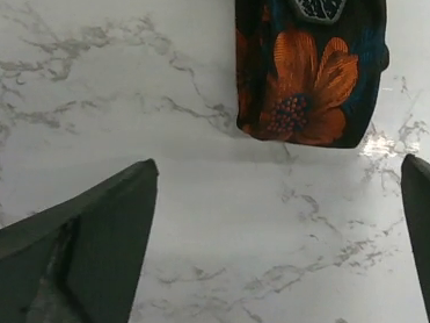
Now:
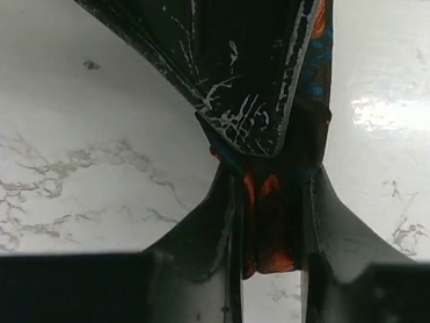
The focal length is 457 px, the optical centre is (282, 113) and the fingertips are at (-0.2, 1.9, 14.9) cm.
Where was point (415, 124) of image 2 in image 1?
[425, 22]
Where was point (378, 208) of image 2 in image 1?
[388, 103]
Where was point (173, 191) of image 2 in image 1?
[192, 77]
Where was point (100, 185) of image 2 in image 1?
[113, 68]
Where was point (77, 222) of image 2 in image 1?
[81, 110]
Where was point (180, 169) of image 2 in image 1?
[202, 53]
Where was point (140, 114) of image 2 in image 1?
out of view
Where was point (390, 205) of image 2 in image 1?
[398, 100]
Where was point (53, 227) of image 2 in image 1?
[54, 115]
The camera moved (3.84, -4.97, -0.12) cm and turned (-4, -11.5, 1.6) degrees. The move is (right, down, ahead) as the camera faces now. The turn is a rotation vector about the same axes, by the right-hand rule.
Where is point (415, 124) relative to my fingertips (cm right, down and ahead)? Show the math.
Match in image 1: (425, 22)
Lens distortion: small
Without the rotation = (425, 22) rotated by (4, 11.5, -1.6) degrees = (534, -27)
Disparity in y = -27 - 124 = -151 px
Pixels from centre = -27 - 113 = -140 px
Depth = (focal length · move down - pixels from centre · move ahead) / disparity = (457 · (-4.97) - (-140) · (-0.12)) / (-151) = (-2271.29 - 16.8) / (-151) = -2288.09 / (-151) = 15.2 cm
Right of the camera = (x - centre x) · depth / focal length = (415 - 282) · 15.2 / 457 = 4.4 cm
Down from the camera = (y - centre y) · depth / focal length = (124 - 113) · 15.2 / 457 = 0.4 cm
From the fingertips = (right, down, depth) - fingertips = (4.4, 0.4, 15.2) - (-0.2, 1.9, 14.9) = (4.6, -1.5, 0.3) cm
Between the fingers? maybe
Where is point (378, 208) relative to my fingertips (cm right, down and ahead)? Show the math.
Match in image 1: (388, 103)
Lens distortion: small
Without the rotation = (388, 103) rotated by (4, 11.5, -1.6) degrees = (491, 64)
Disparity in y = 64 - 208 = -144 px
Pixels from centre = 64 - 113 = -49 px
Depth = (focal length · move down - pixels from centre · move ahead) / disparity = (457 · (-4.97) - (-49) · (-0.12)) / (-144) = (-2271.29 - 5.88) / (-144) = -2277.17 / (-144) = 15.8 cm
Right of the camera = (x - centre x) · depth / focal length = (378 - 282) · 15.8 / 457 = 3.3 cm
Down from the camera = (y - centre y) · depth / focal length = (208 - 113) · 15.8 / 457 = 3.3 cm
From the fingertips = (right, down, depth) - fingertips = (3.3, 3.3, 15.8) - (-0.2, 1.9, 14.9) = (3.5, 1.4, 0.9) cm
Between the fingers? maybe
